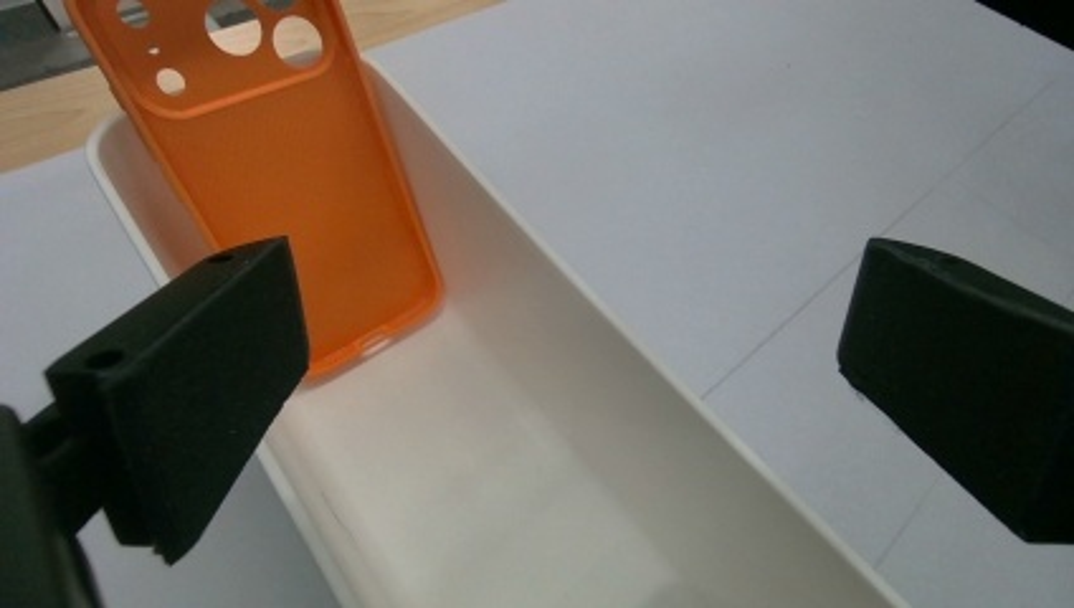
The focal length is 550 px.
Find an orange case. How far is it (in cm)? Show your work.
Location: (267, 138)
Endpoints: (180, 197), (371, 91)
Span in pixels = sqrt((371 - 180)^2 + (197 - 91)^2) = 218 px
True span ≈ 7.4 cm
Distance = focal length * true span / span in pixels = 550 * 7.4 / 218 = 18.7 cm
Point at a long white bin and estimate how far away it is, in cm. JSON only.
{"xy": [505, 472], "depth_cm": 21.9}
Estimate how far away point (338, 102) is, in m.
0.202
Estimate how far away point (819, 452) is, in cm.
24.1
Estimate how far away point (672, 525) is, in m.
0.189
